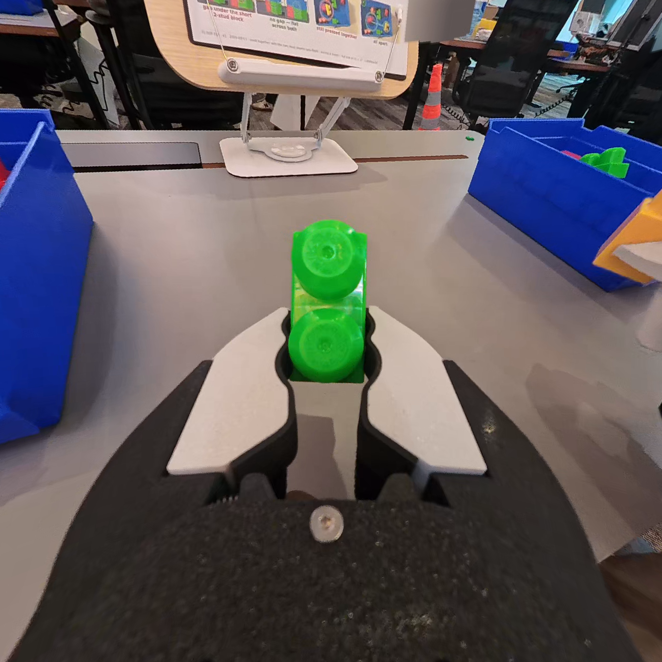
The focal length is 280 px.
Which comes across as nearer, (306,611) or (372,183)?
(306,611)

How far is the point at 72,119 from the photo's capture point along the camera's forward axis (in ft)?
4.75

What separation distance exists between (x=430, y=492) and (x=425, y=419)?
1.7 cm

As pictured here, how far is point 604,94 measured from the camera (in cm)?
257.2

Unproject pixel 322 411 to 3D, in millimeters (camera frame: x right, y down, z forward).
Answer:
(-6, 60, 208)

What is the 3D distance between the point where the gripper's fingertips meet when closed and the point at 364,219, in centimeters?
29.4

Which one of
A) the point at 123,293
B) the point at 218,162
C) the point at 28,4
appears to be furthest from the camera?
the point at 28,4

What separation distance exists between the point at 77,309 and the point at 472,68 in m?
3.34

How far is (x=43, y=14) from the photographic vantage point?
1564 mm

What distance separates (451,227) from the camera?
0.40 metres

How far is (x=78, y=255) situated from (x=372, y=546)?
346 mm

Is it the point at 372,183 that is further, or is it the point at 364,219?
the point at 372,183

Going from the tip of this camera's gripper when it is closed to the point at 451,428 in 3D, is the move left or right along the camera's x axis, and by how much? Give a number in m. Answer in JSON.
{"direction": "right", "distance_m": 0.032}

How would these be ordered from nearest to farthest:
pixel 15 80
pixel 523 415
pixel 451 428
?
pixel 451 428
pixel 523 415
pixel 15 80

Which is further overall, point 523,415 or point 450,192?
point 450,192

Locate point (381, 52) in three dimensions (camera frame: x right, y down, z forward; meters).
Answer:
(0.070, -0.383, 0.381)

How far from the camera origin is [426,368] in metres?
0.09

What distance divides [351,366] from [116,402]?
0.632 feet

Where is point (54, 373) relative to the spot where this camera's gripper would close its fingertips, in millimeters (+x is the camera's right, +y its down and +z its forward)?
(-184, 38, 43)

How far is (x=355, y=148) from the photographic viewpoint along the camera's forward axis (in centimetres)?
56.7

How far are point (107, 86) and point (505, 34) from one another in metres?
2.79

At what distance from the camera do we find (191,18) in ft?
1.00

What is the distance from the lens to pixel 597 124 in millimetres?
2754

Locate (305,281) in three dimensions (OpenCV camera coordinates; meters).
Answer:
(-0.009, -0.018, 0.099)

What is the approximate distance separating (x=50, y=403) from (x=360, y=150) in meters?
0.61

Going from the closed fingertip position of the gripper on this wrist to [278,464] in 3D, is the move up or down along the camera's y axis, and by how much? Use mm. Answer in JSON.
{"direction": "down", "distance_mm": 44}

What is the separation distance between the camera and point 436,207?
17.18 inches
